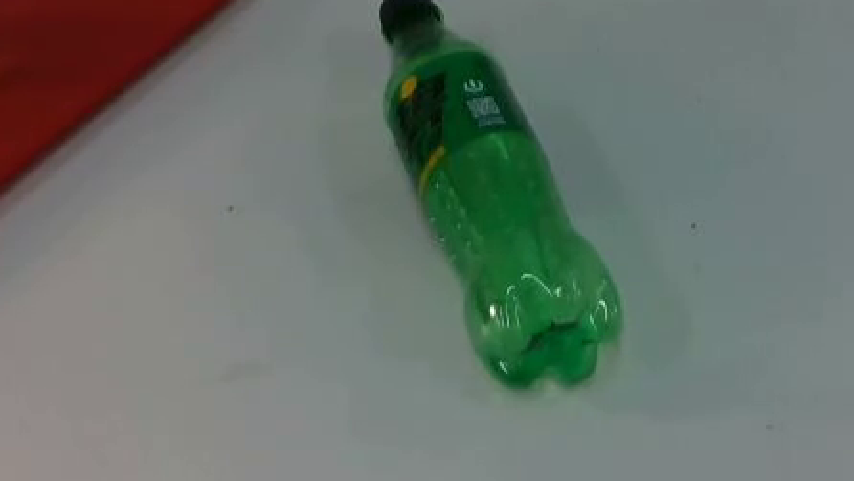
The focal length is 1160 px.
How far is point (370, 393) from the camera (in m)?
0.475
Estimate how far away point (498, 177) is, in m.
0.474
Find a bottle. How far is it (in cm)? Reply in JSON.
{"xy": [540, 290], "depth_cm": 44.9}
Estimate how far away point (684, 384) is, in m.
0.469
